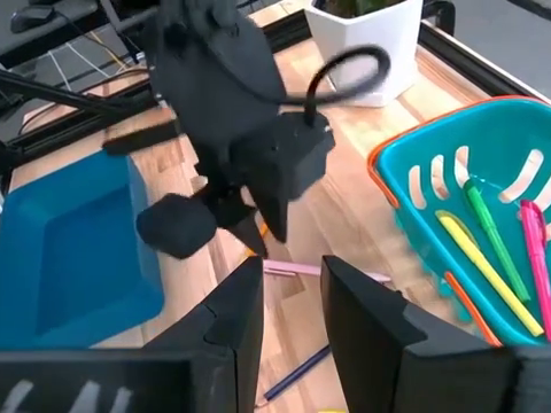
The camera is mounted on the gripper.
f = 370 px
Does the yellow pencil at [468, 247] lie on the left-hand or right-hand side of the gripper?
Right.
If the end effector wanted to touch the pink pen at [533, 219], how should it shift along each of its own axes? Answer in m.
0.250 meters to the right; 0.080 meters down; 0.231 meters forward.
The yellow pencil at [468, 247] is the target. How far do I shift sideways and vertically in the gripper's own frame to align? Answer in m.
0.192 meters to the right; 0.108 meters down.
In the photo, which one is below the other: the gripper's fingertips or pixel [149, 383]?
Pixel [149, 383].
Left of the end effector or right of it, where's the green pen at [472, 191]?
Right.
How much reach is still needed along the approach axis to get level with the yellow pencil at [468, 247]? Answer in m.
0.228 meters.
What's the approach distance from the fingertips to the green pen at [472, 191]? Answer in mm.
274 millimeters.
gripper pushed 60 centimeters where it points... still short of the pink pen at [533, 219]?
No.
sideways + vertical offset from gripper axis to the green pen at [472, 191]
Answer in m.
0.211 meters to the right; 0.065 meters down.
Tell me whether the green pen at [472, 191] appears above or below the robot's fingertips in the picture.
Above.
